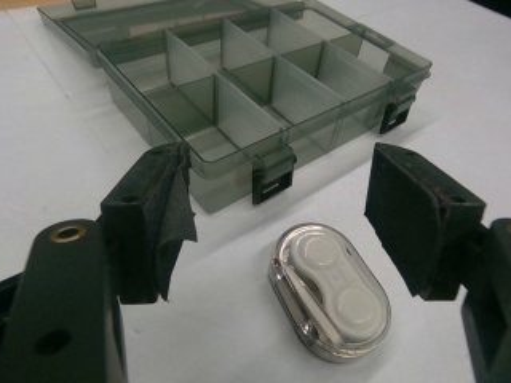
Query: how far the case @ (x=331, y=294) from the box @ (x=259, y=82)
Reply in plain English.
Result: The case and the box sit about 0.152 m from each other.
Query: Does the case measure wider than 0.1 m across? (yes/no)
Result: no
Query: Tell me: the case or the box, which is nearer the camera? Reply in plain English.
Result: Comparing how far the case and the box are from the camera, the nearer is the case.
